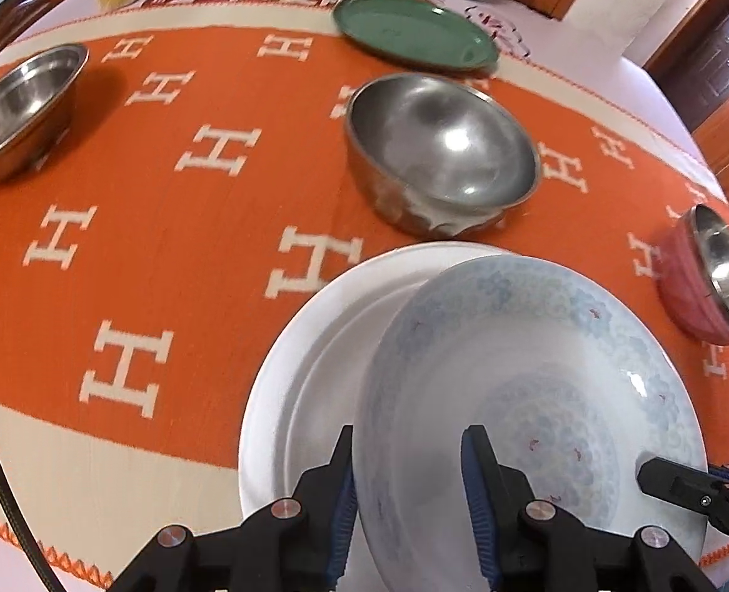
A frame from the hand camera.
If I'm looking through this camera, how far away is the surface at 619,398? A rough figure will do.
16cm

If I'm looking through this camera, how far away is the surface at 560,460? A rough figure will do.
14cm

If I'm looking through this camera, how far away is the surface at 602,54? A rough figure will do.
50cm

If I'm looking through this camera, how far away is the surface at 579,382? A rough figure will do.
16cm

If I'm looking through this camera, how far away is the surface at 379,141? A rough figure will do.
20cm

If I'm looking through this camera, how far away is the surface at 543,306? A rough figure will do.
17cm

